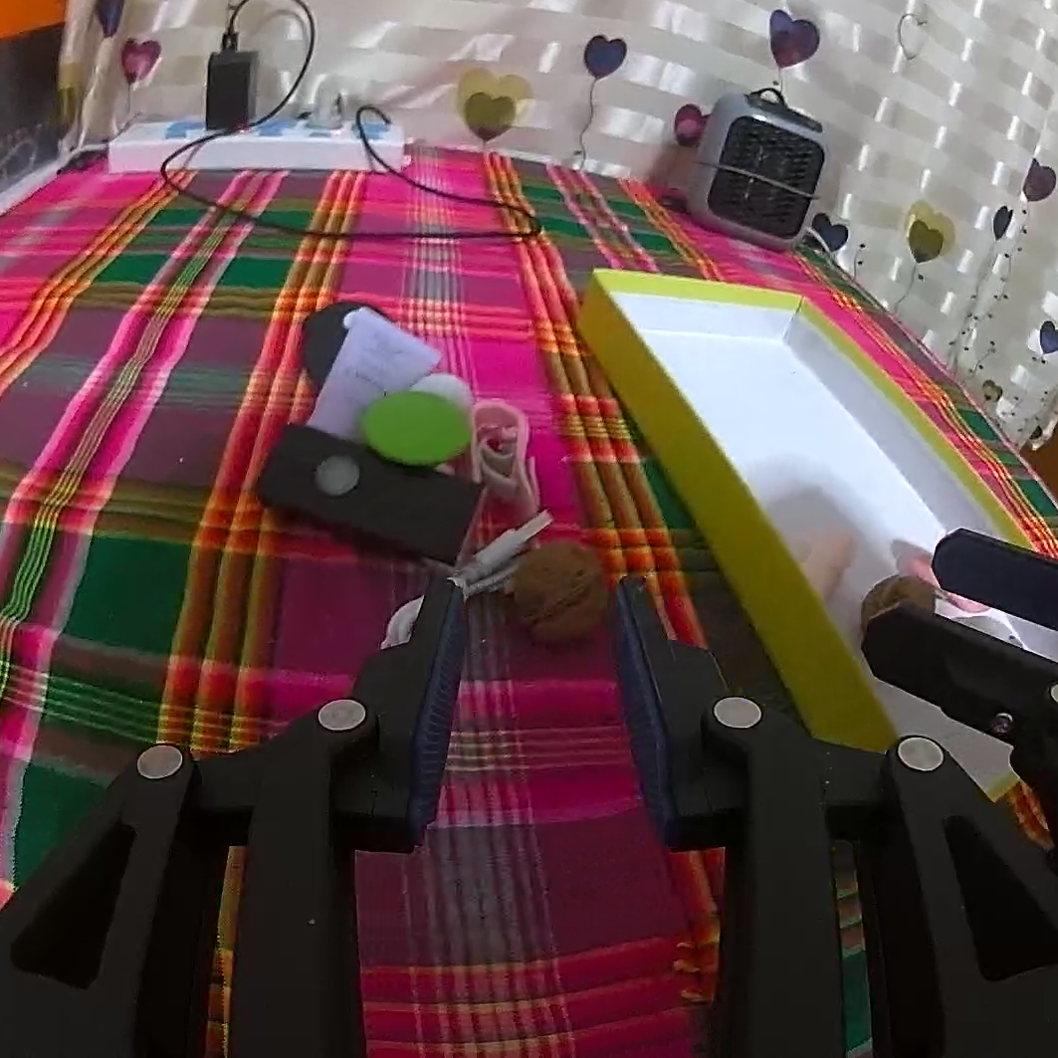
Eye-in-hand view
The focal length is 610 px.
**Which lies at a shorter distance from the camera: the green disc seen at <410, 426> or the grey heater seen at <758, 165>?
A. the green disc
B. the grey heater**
A

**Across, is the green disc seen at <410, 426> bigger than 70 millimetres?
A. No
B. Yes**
A

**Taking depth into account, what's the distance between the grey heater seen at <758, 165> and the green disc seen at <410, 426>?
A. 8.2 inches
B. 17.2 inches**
B

